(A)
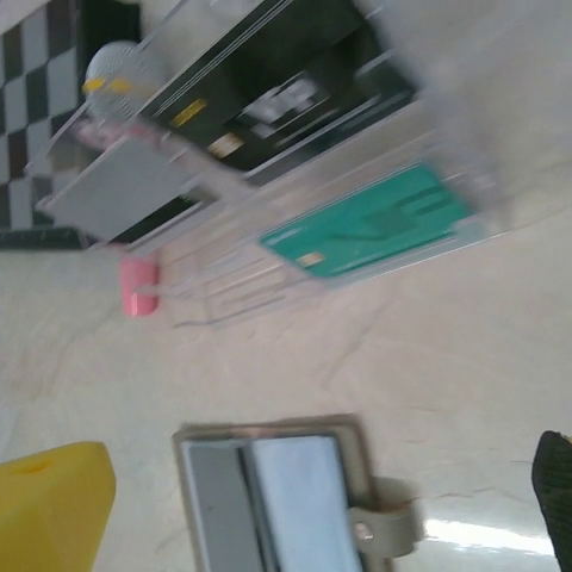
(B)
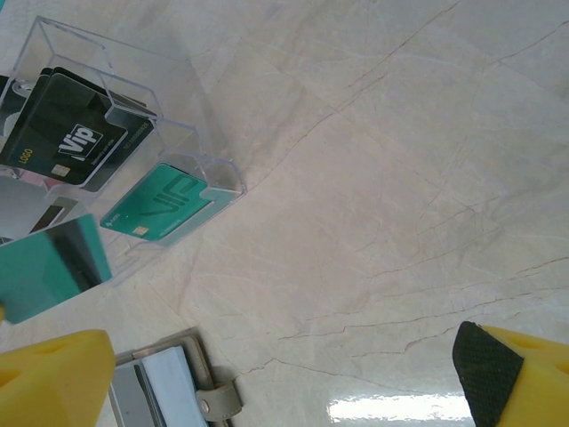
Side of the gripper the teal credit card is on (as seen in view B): left
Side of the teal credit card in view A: right.
